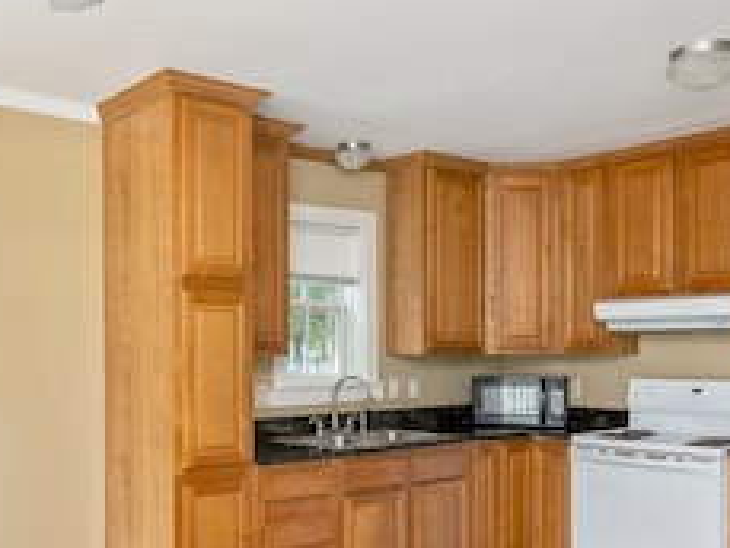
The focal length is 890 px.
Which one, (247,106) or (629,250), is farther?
(629,250)

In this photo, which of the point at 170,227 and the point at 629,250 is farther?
the point at 629,250

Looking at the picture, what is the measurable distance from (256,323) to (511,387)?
2011mm

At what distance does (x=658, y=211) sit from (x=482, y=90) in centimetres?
148

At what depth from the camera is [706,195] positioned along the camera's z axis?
469cm

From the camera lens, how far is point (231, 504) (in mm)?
3647

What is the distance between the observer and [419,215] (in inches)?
199

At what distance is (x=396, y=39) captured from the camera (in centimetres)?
325

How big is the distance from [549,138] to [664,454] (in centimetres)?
170

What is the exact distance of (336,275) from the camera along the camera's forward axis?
499 cm

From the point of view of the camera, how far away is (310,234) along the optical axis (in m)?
4.90

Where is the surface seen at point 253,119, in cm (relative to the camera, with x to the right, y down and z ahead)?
(-53, -70, 406)

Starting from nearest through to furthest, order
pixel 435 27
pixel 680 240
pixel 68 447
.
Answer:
pixel 435 27 < pixel 68 447 < pixel 680 240

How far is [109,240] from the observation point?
387 cm

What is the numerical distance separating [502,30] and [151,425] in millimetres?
2033

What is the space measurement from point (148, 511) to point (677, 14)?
8.87 feet

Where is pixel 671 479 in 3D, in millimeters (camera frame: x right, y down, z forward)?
(1418, 984, 4371)

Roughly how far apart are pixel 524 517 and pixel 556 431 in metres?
0.58

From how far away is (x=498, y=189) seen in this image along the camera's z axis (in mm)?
5382

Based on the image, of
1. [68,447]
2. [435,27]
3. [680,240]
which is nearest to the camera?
[435,27]

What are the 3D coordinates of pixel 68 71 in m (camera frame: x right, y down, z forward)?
(-1.19, -0.80, 3.43)

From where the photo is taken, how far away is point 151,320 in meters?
3.59

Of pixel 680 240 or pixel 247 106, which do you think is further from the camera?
pixel 680 240
